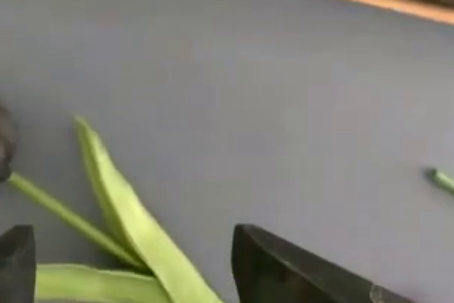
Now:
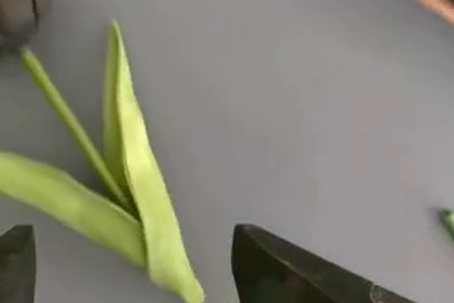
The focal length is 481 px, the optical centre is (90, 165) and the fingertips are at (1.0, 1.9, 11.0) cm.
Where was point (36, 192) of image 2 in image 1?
[58, 287]
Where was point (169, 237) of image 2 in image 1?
[188, 281]
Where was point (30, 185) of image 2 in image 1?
[52, 284]
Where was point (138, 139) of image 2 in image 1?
[134, 211]
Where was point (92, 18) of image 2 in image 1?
[58, 125]
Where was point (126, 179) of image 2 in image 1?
[132, 246]
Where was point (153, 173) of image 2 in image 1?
[158, 236]
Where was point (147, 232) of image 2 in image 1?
[165, 283]
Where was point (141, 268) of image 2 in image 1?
out of view
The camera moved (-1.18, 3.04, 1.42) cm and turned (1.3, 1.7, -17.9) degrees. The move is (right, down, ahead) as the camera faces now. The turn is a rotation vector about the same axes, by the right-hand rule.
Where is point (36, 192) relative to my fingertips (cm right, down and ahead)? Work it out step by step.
Same point in image 1: (58, 287)
Lens distortion: small
With the camera's turn undone = (58, 287) rotated by (-1.3, -1.7, 17.9) degrees = (6, 281)
Disparity in y = 281 - 192 = 89 px
Pixels from centre = 281 - 165 = 116 px
Depth = (focal length · move down - pixels from centre · move ahead) / disparity = (481 · 3.04 - 116 · 1.42) / 89 = (1462.24 - 164.72) / 89 = 1297.52 / 89 = 14.6 cm
Right of the camera = (x - centre x) · depth / focal length = (36 - 90) · 14.6 / 481 = -1.6 cm
Down from the camera = (y - centre y) · depth / focal length = (192 - 165) · 14.6 / 481 = 0.8 cm
From the fingertips = (right, down, depth) - fingertips = (-1.6, 0.8, 14.6) - (1.0, 1.9, 11.0) = (-2.6, -1.1, 3.6) cm
If I closed now, would that point be between the fingertips? no
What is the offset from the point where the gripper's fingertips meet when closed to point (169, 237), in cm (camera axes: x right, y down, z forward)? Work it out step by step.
Same point in image 1: (188, 281)
Lens distortion: small
With the camera's turn undone = (188, 281) rotated by (-1.3, -1.7, 17.9) degrees = (132, 314)
Disparity in y = 314 - 237 = 77 px
Pixels from centre = 314 - 165 = 149 px
Depth = (focal length · move down - pixels from centre · move ahead) / disparity = (481 · 3.04 - 149 · 1.42) / 77 = (1462.24 - 211.58) / 77 = 1250.66 / 77 = 16.2 cm
Right of the camera = (x - centre x) · depth / focal length = (169 - 90) · 16.2 / 481 = 2.7 cm
Down from the camera = (y - centre y) · depth / focal length = (237 - 165) · 16.2 / 481 = 2.4 cm
From the fingertips = (right, down, depth) - fingertips = (2.7, 2.4, 16.2) - (1.0, 1.9, 11.0) = (1.7, 0.5, 5.2) cm
If I closed now, would that point be between the fingertips? no
